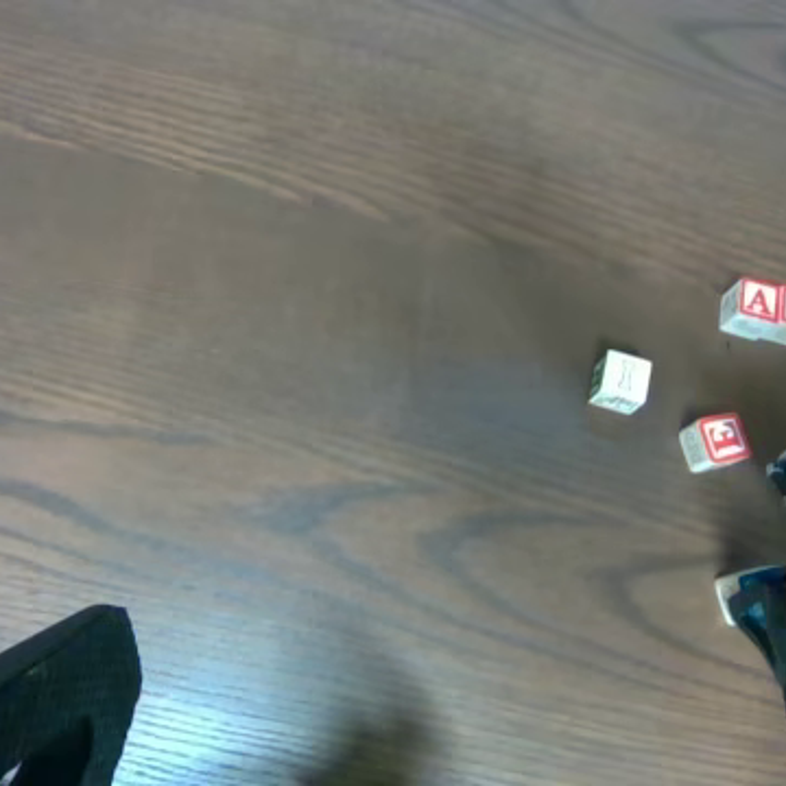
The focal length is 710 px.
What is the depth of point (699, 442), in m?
0.456
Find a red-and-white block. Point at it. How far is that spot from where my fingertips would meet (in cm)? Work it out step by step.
Where the fingertips would meet: at (450, 644), depth ≈ 9.5 cm
Red-and-white block: at (769, 313), depth ≈ 48.7 cm
Ahead = object depth − fingertip depth = 48.7 − 9.5 = 39.2 cm
Right of the fingertips ≈ 21.6 cm
Down from the fingertips ≈ -8.9 cm
Straight-line distance = √(ahead² + right² + down²) = √(39.2² + 21.6² + (-8.9)²) = 45.6 cm
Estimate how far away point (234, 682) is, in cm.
40.0
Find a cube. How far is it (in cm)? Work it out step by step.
Location: (710, 437)
Edges: (685, 451), (743, 433)
Apparent size = √((743 − 685)² + (451 − 433)²) = 61 px
True size ≈ 3.8 cm
Depth = focal length × true size ÷ apparent size = 710 × 3.8 ÷ 61 = 44.2 cm
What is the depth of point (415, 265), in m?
0.496
